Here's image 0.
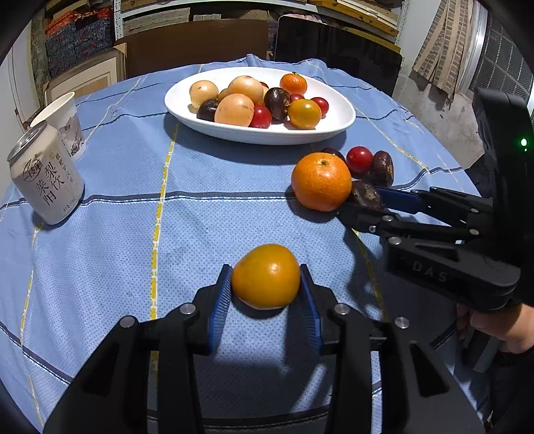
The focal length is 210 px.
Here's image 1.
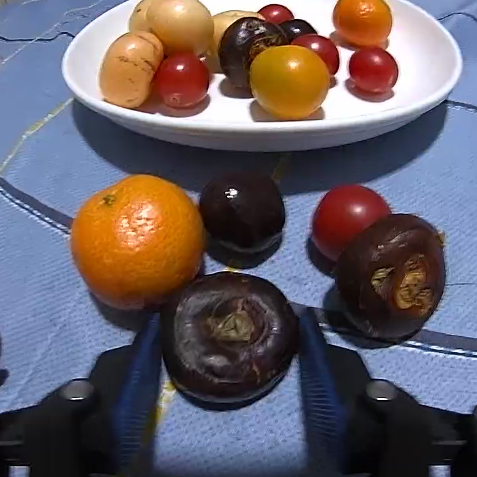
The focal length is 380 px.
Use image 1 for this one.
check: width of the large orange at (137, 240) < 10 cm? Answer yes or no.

yes

